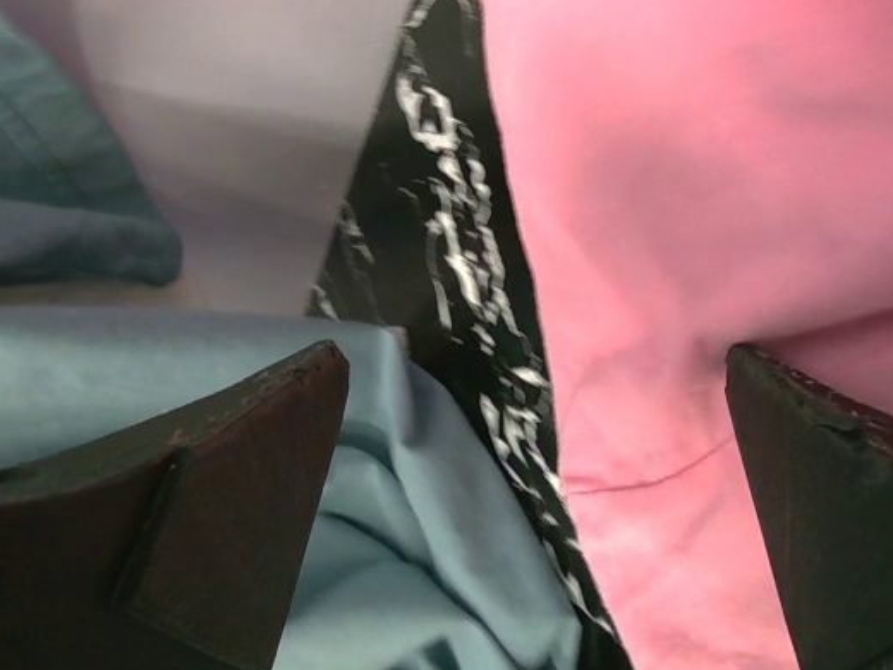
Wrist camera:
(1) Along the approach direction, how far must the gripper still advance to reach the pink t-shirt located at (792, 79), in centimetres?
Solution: 2.2 centimetres from the fingertips.
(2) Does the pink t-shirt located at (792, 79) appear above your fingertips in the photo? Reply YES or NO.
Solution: YES.
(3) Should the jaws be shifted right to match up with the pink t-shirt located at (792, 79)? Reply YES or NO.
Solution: YES
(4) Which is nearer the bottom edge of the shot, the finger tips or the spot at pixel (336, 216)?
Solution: The finger tips are closer to the bottom edge than the spot at pixel (336, 216).
